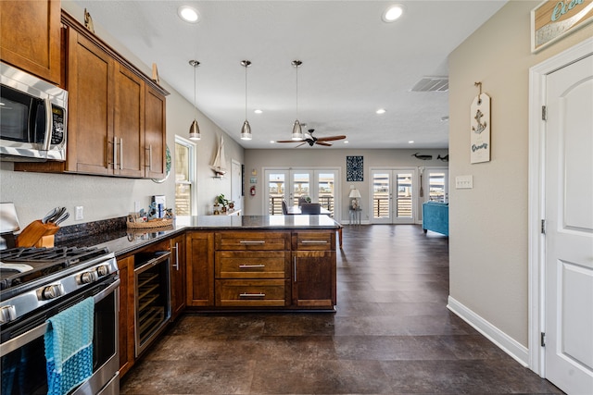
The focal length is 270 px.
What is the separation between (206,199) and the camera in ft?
16.4

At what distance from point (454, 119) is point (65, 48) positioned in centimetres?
308

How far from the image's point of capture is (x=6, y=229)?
1.53 meters

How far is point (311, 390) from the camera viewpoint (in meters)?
1.64

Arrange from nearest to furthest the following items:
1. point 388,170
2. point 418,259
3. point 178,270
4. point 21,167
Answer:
point 21,167
point 178,270
point 418,259
point 388,170

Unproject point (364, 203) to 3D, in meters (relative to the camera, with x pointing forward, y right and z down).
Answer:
(9.03, 2.26, 0.22)

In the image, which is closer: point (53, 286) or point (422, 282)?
point (53, 286)

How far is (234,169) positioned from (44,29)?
19.8 feet

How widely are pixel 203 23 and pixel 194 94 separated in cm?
176

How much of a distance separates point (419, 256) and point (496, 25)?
3.62 meters

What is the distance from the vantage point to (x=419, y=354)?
1.98 m

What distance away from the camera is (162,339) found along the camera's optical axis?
2.19 meters

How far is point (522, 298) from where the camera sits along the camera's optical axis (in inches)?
74.4

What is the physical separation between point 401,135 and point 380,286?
4.68 meters

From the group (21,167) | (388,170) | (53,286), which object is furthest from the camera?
(388,170)

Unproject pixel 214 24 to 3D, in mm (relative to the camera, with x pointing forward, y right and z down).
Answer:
(2260, -681, -1438)

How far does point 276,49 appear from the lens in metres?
2.66

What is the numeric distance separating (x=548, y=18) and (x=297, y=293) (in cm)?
270

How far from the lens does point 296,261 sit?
257 centimetres

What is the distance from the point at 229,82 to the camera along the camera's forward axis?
3.46 meters

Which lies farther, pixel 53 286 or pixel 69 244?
pixel 69 244

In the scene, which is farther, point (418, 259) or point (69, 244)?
point (418, 259)

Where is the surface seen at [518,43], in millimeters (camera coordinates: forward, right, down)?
(1907, 1555, -1078)
